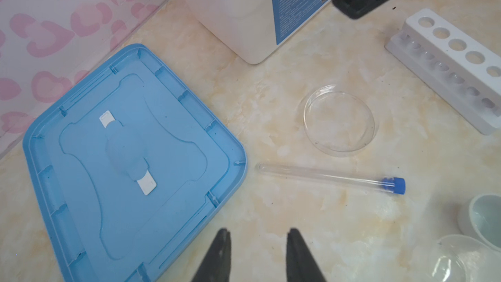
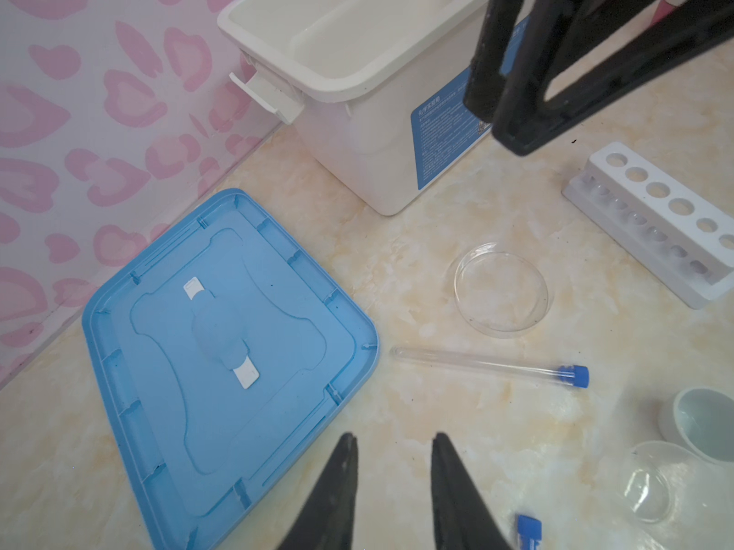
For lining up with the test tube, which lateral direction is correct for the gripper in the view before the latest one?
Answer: right
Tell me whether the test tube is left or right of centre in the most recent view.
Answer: right
